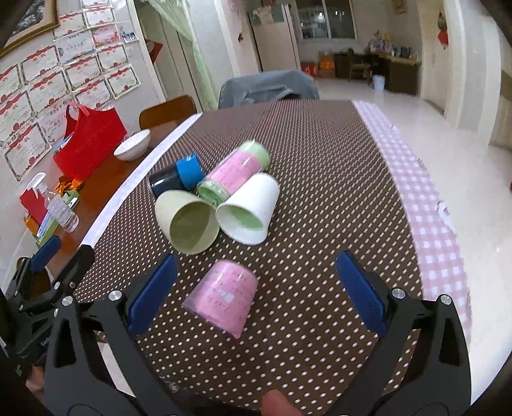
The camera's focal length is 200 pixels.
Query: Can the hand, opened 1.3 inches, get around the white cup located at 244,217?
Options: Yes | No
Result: No
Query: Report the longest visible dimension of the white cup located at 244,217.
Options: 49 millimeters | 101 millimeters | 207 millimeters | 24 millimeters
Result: 101 millimeters
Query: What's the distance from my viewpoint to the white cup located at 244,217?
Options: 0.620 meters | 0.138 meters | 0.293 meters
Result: 0.293 meters
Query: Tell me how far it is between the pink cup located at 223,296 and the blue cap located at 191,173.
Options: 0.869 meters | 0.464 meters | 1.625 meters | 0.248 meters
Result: 0.248 meters
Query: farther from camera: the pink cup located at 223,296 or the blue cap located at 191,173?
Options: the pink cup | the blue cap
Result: the blue cap
